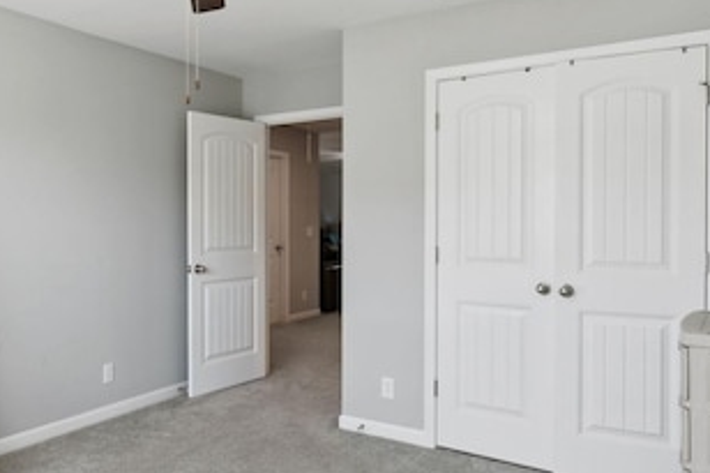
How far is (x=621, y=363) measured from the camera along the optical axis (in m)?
3.41

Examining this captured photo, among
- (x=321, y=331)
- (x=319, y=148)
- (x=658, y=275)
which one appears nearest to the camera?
(x=658, y=275)

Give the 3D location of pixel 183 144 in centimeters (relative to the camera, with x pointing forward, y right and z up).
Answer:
(471, -129, 69)

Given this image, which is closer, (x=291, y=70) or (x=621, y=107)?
(x=621, y=107)

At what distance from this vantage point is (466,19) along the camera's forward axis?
3.71 m

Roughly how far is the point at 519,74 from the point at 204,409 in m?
2.82

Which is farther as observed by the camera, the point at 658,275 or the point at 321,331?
the point at 321,331

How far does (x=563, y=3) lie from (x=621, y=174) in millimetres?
908

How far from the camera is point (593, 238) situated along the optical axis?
11.3 ft

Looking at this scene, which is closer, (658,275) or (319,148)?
(658,275)

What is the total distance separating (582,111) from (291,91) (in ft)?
7.55

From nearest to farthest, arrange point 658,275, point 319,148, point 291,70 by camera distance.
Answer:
point 658,275 < point 291,70 < point 319,148

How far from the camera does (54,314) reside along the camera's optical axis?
3.70 meters

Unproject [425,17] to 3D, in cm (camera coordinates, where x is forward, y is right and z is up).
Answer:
(381, 37, 124)

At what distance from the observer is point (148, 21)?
3738 mm

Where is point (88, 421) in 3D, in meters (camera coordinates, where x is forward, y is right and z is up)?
(3.90, -1.67, -1.15)

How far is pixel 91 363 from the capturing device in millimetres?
3944

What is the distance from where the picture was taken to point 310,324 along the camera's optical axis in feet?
26.3

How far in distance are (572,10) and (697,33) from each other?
0.55 m

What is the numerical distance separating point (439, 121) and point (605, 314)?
51.2 inches

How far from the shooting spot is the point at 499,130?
11.9 ft

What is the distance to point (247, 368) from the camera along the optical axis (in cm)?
504

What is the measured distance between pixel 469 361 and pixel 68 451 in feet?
7.48
